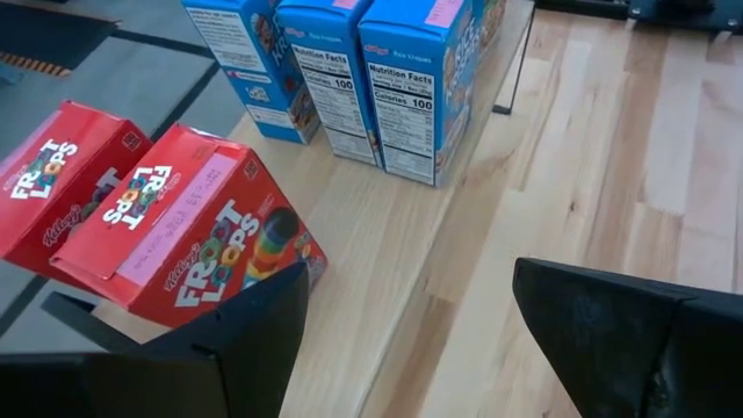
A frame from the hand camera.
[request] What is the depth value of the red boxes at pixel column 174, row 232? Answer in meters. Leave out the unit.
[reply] 0.133
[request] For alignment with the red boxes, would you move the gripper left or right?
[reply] left
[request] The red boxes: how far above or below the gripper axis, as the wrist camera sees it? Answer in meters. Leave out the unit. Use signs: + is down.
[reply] -0.003
